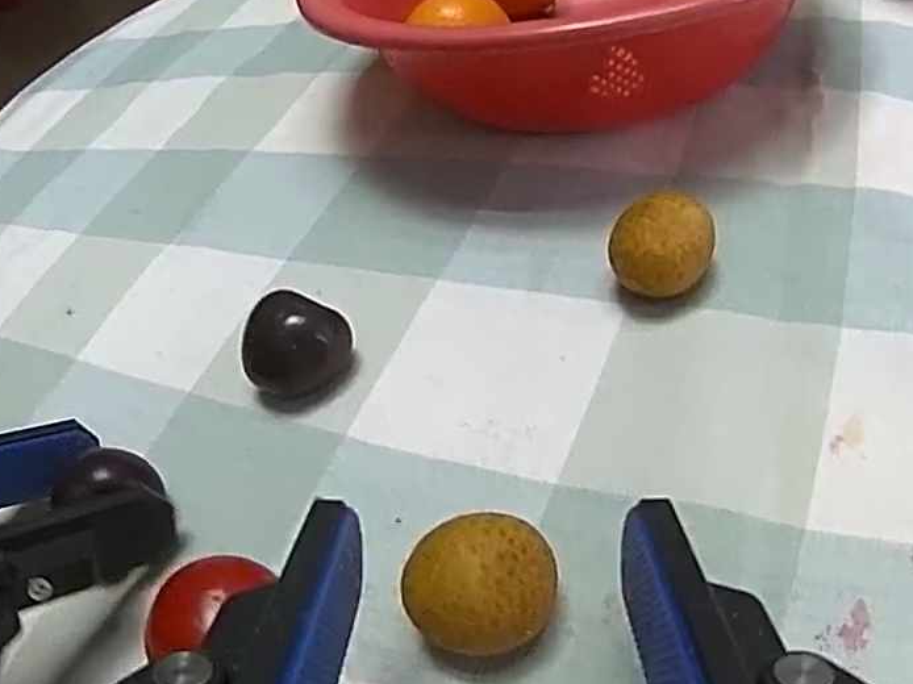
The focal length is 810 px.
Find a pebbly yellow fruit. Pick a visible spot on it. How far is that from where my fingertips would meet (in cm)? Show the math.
Where the fingertips would meet: at (495, 540), depth ≈ 12.9 cm
Pebbly yellow fruit: at (478, 584), depth ≈ 13.5 cm
Ahead = object depth − fingertip depth = 13.5 − 12.9 = 0.6 cm
Right of the fingertips ≈ -0.3 cm
Down from the fingertips ≈ 1.0 cm
Distance = √(ahead² + right² + down²) = √(0.6² + (-0.3)² + 1.0²) = 1.2 cm
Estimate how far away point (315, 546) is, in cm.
10.7
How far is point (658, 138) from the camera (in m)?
0.248
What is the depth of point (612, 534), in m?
0.160
